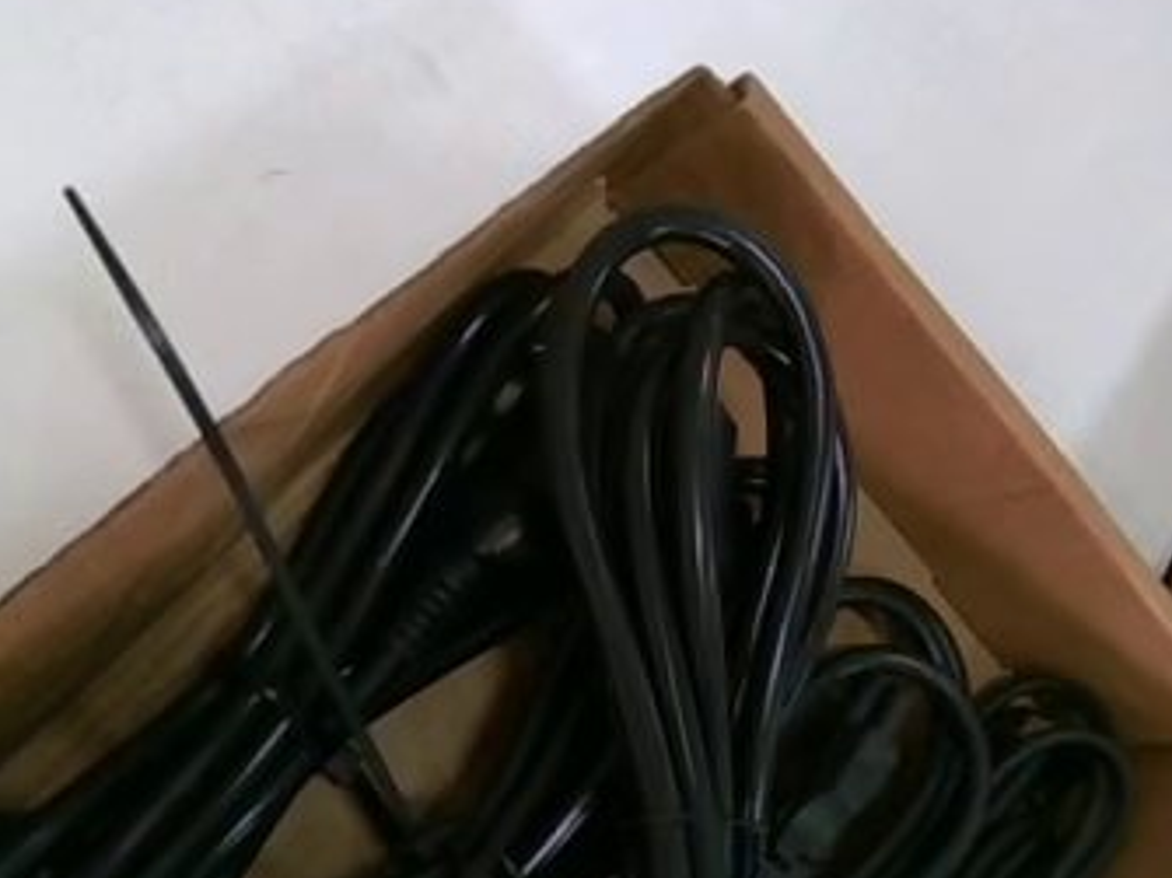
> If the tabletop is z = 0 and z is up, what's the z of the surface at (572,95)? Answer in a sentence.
Its height is 0.0 centimeters.
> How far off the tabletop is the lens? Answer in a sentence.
It's 24.7 centimeters up.
